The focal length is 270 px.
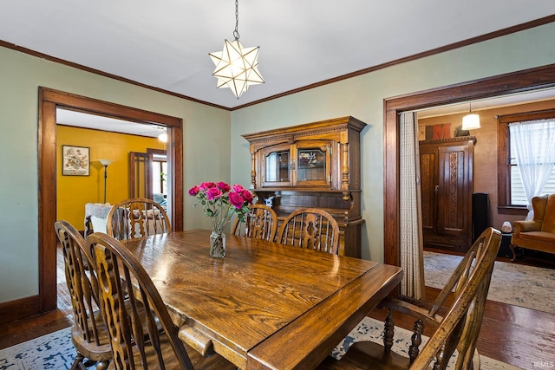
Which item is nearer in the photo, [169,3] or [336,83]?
[169,3]

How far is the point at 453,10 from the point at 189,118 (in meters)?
3.10

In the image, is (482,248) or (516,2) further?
(516,2)

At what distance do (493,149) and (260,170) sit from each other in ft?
13.9

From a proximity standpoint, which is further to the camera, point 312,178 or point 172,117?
point 172,117

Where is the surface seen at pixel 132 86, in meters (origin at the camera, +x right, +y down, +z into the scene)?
(-1.71, -1.17, 3.19)

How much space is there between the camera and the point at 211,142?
13.2ft

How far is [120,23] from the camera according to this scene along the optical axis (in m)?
2.08

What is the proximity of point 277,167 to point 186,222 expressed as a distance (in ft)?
4.87

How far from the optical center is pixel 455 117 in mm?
5023

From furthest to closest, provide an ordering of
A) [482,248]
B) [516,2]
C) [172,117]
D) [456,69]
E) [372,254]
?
1. [172,117]
2. [372,254]
3. [456,69]
4. [516,2]
5. [482,248]

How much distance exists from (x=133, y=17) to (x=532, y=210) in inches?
227

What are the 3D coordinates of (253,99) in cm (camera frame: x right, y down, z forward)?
(-34, -123, 387)

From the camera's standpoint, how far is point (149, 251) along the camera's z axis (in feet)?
5.59

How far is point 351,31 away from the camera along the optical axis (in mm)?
2191

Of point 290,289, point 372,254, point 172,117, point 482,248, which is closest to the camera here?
point 482,248

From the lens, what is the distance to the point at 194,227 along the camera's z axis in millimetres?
3807

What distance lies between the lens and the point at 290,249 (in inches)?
69.4

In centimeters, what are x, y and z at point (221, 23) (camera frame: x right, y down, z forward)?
(-43, -125, 209)

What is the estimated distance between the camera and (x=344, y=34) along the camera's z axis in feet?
7.30

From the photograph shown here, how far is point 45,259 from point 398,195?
3.49 metres

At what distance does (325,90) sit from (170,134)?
82.6 inches

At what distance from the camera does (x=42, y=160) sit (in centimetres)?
257
